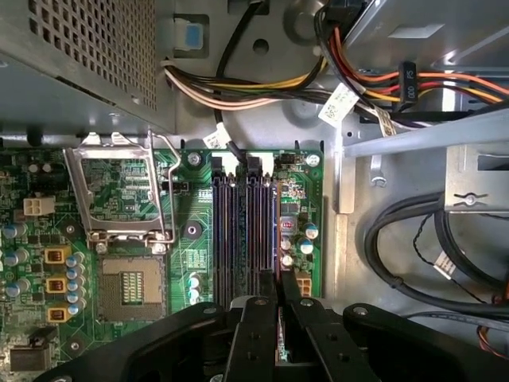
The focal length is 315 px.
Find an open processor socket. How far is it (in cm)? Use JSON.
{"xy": [128, 287], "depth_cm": 19.5}
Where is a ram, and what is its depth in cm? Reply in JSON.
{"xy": [278, 230], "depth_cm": 19.0}
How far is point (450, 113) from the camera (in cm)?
18.0
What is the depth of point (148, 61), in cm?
14.5
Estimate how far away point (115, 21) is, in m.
0.109
